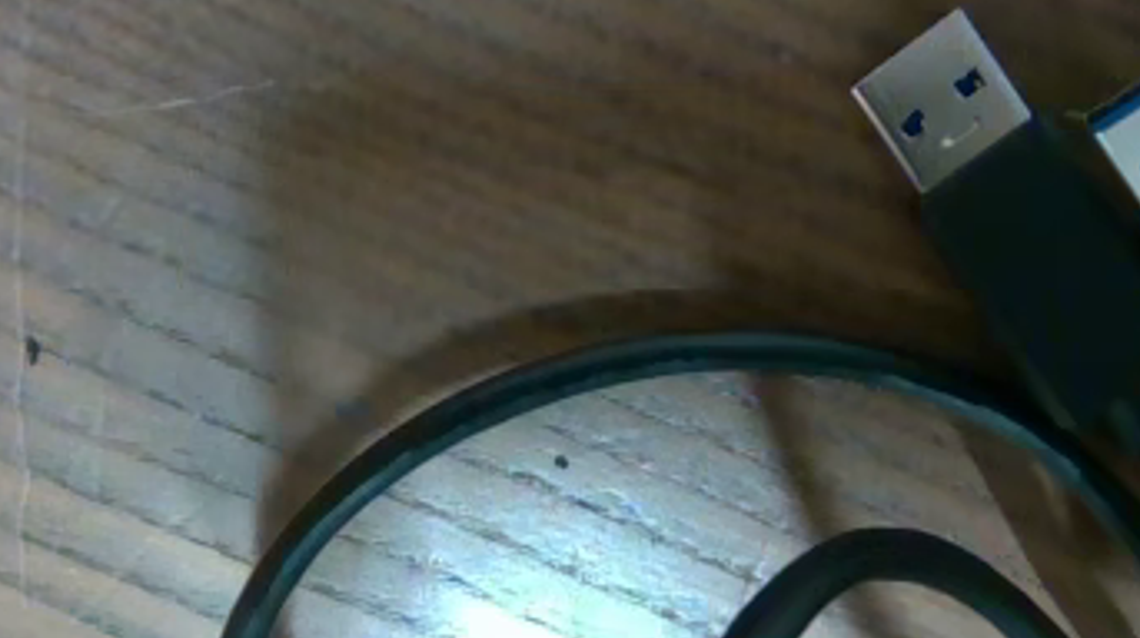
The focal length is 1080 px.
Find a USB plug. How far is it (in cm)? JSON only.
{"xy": [1035, 240], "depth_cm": 10.1}
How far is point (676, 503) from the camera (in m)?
0.119
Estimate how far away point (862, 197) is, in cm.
10.9
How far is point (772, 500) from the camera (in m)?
0.119
